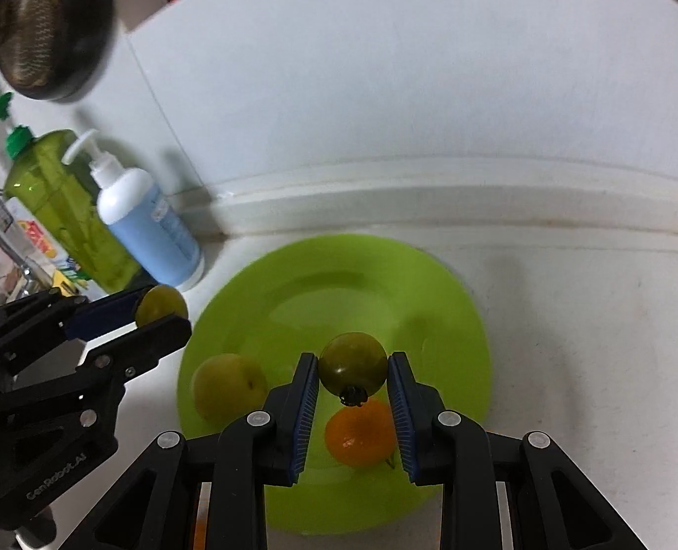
distance camera the surface at (432, 315)
A) 9.3 cm
B) 19.5 cm
=> B) 19.5 cm
What distance is the lime-green plastic plate @ (447, 305) from the camera at?
A) 9.1 cm
B) 19.3 cm
=> B) 19.3 cm
Could you check if the surface at (203, 301) is closer to the camera than 13 cm?
A) No
B) Yes
=> A) No
Is distance camera to the surface at (300, 50) smaller than 9.5 cm?
A) Yes
B) No
=> B) No
Compare the depth of the surface at (295, 450) and the surface at (397, 147). Which is farther?
A) the surface at (397, 147)
B) the surface at (295, 450)
=> A) the surface at (397, 147)
Which is at less depth: the surface at (288, 231) or the surface at (388, 280)?
A) the surface at (288, 231)
B) the surface at (388, 280)
=> B) the surface at (388, 280)
